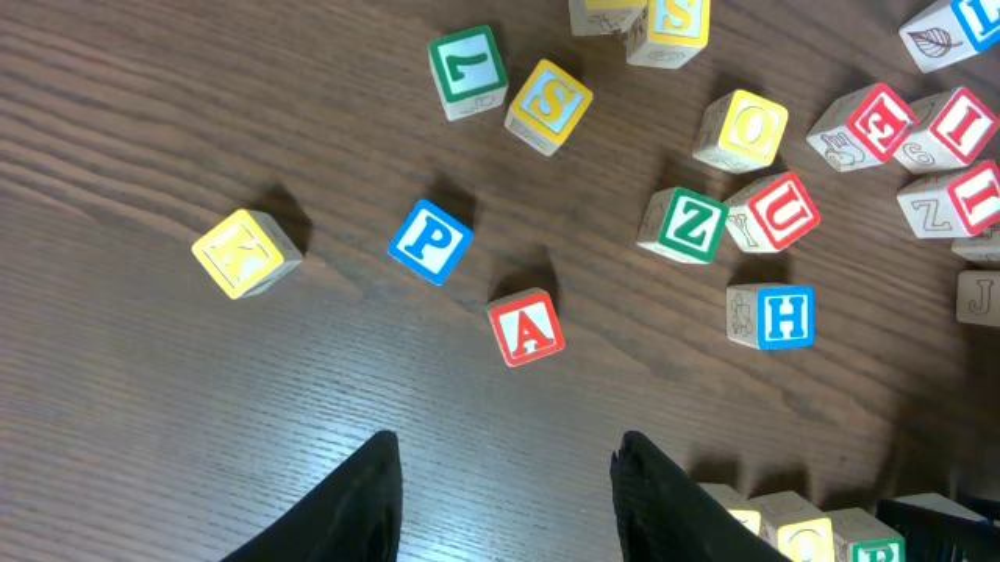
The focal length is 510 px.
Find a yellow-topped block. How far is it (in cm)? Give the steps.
Pixel: (553, 100)
Edges: (522, 91), (573, 126)
Size in the image = sqrt((573 - 522)^2 + (126 - 91)^2) = 62 px
Actual size: about 2.9 cm
Depth = focal length * actual size / size in the image = 510 * 2.9 / 62 = 23.9 cm
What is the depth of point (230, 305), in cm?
25.7
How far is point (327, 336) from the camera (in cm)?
26.2
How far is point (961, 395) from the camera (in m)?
0.296
